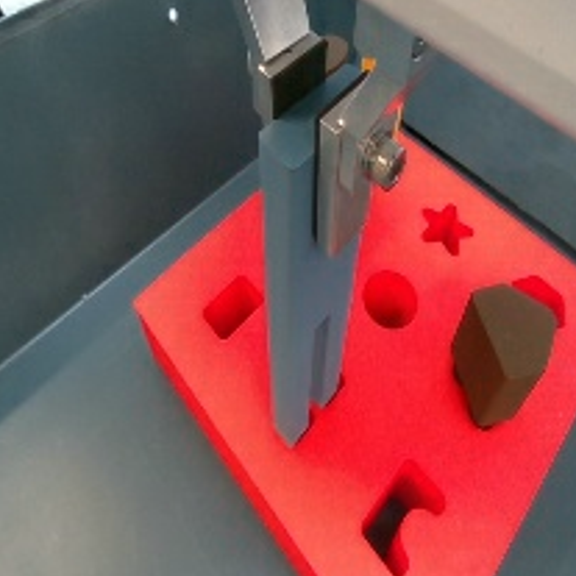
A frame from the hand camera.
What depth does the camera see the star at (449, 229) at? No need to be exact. That's 321 millimetres.
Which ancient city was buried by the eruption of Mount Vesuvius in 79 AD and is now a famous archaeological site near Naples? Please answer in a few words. Pompeii
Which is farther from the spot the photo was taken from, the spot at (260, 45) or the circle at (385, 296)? The circle at (385, 296) is more distant.
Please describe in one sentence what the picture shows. A robotic gripper holds a long blue-grey block upright over a red board with variously shaped holes, while a dark, angular block stands on the right side of the board.
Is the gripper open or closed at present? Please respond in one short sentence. The gripper is closed around an object.
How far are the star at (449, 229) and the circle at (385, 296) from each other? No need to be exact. Close to 66 millimetres.
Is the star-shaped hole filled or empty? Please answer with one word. Empty
